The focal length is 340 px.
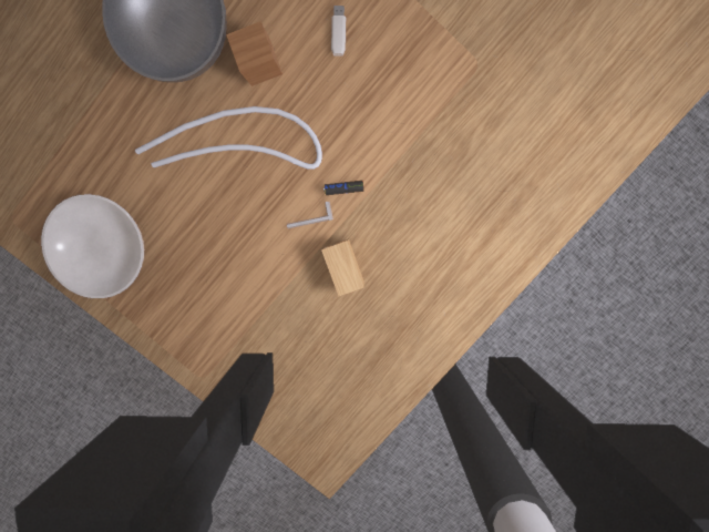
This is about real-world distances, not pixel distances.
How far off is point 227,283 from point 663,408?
1.46 metres

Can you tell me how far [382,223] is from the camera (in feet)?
1.46

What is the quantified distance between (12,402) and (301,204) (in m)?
1.49

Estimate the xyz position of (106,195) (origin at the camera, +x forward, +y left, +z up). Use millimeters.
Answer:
(449, 328, 93)

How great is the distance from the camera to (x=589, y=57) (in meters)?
0.41

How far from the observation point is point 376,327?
0.46 metres

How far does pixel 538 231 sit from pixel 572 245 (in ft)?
2.57

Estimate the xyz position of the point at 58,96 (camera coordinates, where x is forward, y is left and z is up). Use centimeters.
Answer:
(43.5, 38.1, 21.7)

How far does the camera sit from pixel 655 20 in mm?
403

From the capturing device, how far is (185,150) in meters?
0.44

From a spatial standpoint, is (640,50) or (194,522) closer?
(194,522)

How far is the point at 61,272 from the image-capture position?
0.44 meters

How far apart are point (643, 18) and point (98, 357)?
1.58 metres

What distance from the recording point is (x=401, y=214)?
44.1cm

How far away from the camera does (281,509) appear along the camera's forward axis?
4.033ft

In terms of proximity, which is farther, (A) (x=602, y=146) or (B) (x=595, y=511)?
(A) (x=602, y=146)

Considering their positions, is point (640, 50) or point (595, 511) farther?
point (640, 50)
